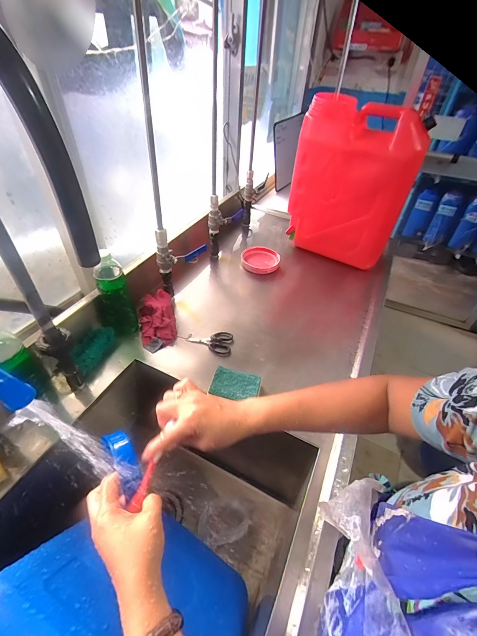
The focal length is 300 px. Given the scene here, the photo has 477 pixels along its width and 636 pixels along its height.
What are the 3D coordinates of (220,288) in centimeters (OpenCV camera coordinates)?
(-6.0, -9.8, 97.6)

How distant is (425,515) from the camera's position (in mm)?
253

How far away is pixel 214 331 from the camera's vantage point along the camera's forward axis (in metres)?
0.73

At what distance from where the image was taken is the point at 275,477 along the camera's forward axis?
30.70 inches

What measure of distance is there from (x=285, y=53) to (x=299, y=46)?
3.90 inches

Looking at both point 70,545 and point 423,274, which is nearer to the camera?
point 70,545

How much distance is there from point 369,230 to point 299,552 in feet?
2.76

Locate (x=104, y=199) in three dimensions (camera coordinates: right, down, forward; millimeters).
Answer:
(-323, -285, 716)

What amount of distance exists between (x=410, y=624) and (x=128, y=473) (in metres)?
0.29

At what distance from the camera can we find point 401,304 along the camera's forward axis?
209.5cm

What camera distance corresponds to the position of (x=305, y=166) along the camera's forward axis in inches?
32.38

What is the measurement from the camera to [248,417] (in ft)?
1.33

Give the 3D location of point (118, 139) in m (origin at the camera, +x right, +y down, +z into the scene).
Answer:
(-0.277, -0.412, 0.689)

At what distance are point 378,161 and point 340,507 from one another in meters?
0.79

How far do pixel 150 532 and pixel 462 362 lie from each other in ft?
6.93

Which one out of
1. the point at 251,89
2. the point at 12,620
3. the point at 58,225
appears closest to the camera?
the point at 12,620

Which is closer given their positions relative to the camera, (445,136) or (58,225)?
(58,225)

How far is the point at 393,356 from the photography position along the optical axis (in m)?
1.90

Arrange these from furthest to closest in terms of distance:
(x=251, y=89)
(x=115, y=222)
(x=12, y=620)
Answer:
(x=251, y=89) > (x=115, y=222) > (x=12, y=620)

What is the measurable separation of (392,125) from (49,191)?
85.4 centimetres

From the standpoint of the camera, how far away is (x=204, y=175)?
0.83 metres

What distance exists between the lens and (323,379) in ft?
2.17

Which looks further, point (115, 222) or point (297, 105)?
point (297, 105)
